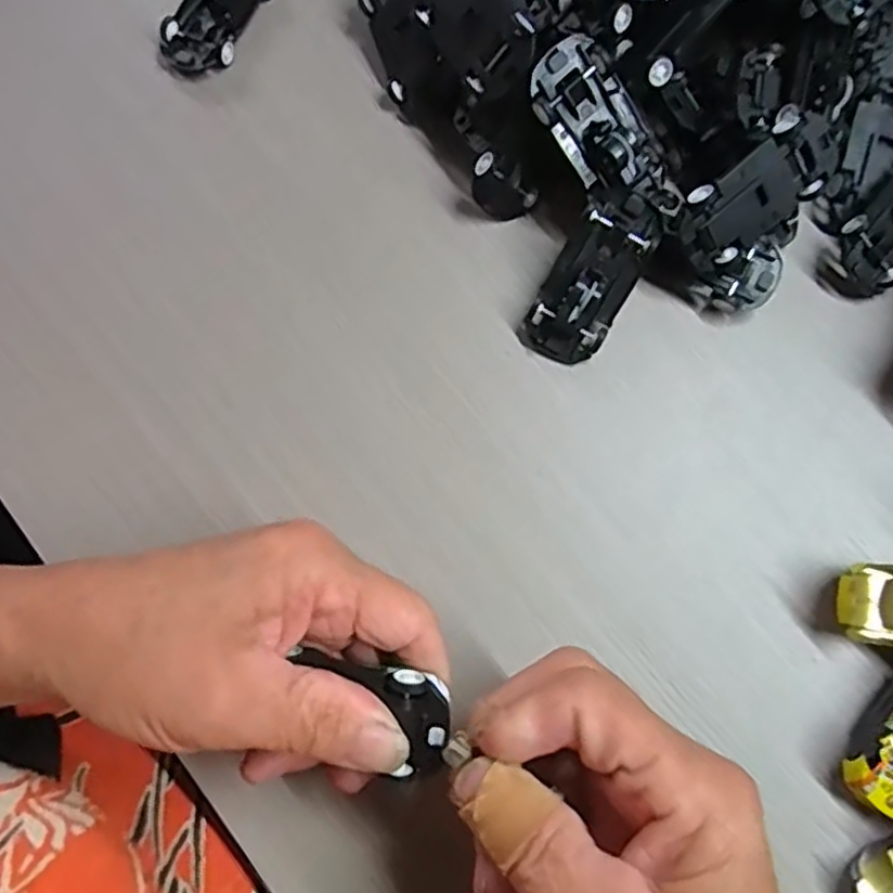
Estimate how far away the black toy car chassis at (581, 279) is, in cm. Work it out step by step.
Edge pixels: (638, 196), (547, 358)
Physical span ~ 6.9 cm
Apparent span = sqrt((638 - 547)**2 + (358 - 196)**2) = 186 px
Focal length ~ 740 px
Depth = focal length * physical span / apparent span = 740 * 6.9 / 186 = 27.5 cm
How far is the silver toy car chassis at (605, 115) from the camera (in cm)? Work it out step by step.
Edge pixels: (558, 42), (668, 219)
Physical span ~ 7.6 cm
Apparent span = sqrt((668 - 558)**2 + (219 - 42)**2) = 208 px
Depth = focal length * physical span / apparent span = 740 * 7.6 / 208 = 27.0 cm
